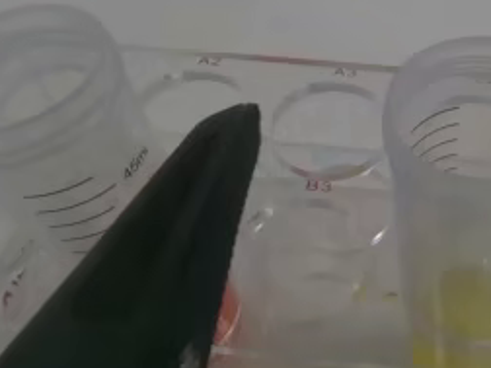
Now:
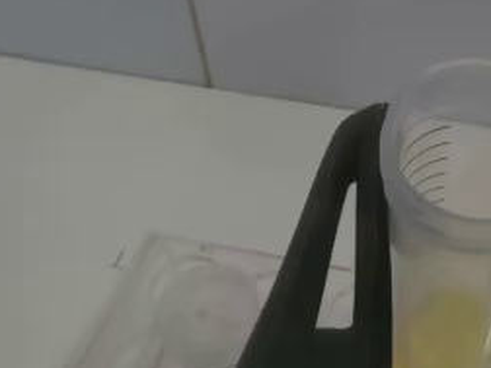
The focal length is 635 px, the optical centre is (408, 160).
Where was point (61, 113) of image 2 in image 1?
out of view
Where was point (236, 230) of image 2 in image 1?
[156, 67]
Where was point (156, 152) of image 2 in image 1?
out of view
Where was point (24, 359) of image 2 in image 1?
out of view
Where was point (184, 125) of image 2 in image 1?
out of view
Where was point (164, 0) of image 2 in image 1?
out of view
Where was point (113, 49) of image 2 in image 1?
out of view
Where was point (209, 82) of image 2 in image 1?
out of view
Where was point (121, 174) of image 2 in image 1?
out of view
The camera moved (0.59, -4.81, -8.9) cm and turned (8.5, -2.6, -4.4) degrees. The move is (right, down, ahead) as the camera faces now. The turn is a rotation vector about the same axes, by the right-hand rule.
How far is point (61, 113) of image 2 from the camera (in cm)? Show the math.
Match in image 1: out of view, so can't triangulate
Estimated depth ≈ 43.7 cm
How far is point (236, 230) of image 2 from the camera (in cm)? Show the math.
Match in image 1: (156, 67)
Lens distortion: small
With the camera's turn undone = (156, 67) rotated by (-8.5, 2.6, 4.4) degrees = (196, 145)
Parallax in y = 145 - 230 = -85 px
Pixels from centre = 145 - 160 = -15 px
Depth = (focal length * move down - pixels from centre * move ahead) / parallax = (635 * (-4.81) - (-15) * (-8.9)) / (-85) = (-3054.35 - 133.5) / (-85) = -3187.85 / (-85) = 37.5 cm
